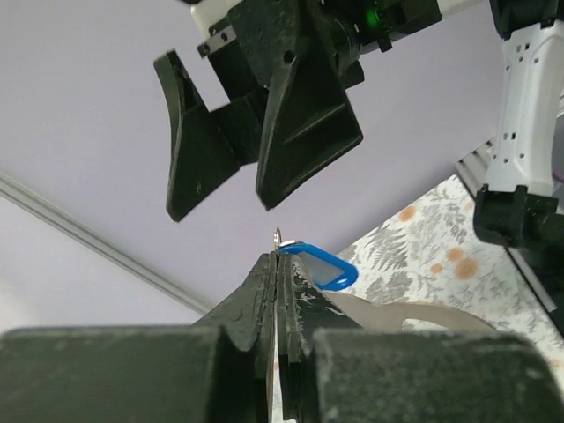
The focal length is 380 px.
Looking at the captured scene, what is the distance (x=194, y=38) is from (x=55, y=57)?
26.1 cm

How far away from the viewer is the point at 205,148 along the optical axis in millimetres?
279

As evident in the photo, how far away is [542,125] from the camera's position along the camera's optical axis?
0.424m

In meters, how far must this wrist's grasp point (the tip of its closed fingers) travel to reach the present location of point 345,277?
0.037

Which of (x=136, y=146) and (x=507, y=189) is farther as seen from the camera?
(x=136, y=146)

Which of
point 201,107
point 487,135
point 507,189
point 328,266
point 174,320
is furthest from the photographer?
point 174,320

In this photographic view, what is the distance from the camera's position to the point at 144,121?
0.753 m

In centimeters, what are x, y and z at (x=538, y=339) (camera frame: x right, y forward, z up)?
(32.0, 46.2, -16.1)

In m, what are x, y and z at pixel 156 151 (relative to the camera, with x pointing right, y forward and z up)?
(-0.261, 0.791, 0.125)

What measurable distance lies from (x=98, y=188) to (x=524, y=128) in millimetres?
807

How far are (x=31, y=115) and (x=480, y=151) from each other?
896 mm

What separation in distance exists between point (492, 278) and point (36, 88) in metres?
0.868

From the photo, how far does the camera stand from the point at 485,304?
21.38 inches

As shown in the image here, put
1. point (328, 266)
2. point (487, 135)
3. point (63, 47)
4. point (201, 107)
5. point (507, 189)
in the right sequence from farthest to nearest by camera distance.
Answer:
point (487, 135), point (63, 47), point (507, 189), point (201, 107), point (328, 266)

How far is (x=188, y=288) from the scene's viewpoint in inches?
40.16

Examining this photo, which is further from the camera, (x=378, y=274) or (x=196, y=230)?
(x=196, y=230)

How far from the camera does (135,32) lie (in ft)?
2.164

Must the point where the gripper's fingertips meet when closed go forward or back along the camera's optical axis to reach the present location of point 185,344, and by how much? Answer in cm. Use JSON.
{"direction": "back", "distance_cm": 11.7}

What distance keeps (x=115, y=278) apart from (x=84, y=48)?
0.517 metres

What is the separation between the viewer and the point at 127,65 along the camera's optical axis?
69.3cm

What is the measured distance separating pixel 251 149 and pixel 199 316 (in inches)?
33.42

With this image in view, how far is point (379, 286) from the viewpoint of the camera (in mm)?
729

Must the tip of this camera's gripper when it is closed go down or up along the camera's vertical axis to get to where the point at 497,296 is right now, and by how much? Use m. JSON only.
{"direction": "down", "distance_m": 0.103}

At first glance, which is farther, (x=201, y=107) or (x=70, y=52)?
(x=70, y=52)

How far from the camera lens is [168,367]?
0.102 feet

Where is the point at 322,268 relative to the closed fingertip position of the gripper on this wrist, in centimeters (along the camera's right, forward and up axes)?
(1.7, 1.4, -0.4)

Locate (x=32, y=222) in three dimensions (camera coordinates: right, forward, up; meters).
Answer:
(-0.560, 0.851, -0.025)
